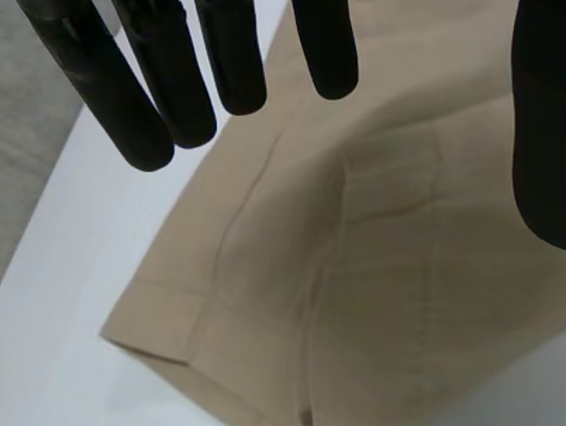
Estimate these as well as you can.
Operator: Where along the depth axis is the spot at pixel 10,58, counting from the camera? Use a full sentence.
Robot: The depth of the spot at pixel 10,58 is 53.1 cm.
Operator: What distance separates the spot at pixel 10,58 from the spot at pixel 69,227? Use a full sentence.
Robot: The distance of the spot at pixel 10,58 from the spot at pixel 69,227 is about 19.5 cm.
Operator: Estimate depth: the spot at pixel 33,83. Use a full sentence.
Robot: From the viewpoint of this photo, the spot at pixel 33,83 is 54.2 cm away.
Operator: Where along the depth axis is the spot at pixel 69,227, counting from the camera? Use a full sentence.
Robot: Looking through the camera, the spot at pixel 69,227 is about 45.0 cm away.
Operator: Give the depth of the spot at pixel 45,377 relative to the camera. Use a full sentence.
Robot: Looking through the camera, the spot at pixel 45,377 is about 36.0 cm away.
